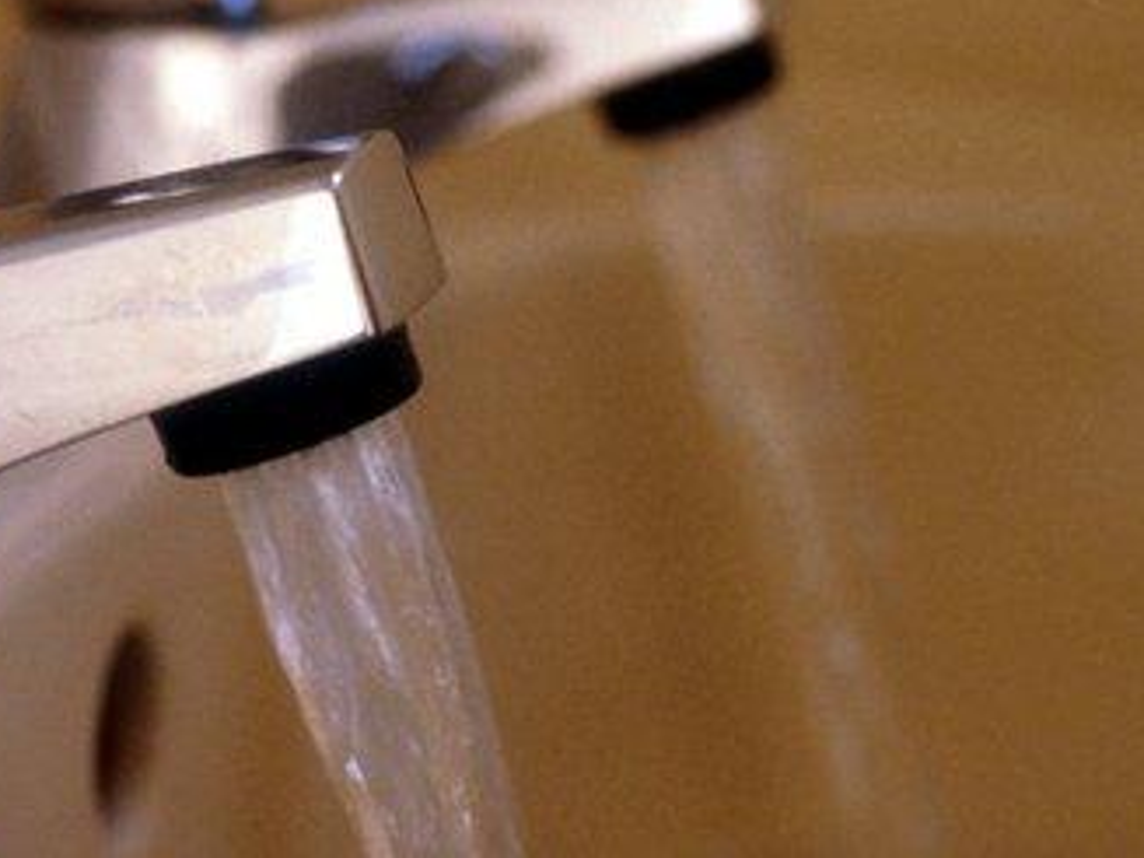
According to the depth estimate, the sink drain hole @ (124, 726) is 54.2 centimetres from the camera.
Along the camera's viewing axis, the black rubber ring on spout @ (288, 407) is 42.2 centimetres out.
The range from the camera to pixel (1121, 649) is 73.1 centimetres.
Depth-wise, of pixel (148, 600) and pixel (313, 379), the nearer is pixel (313, 379).
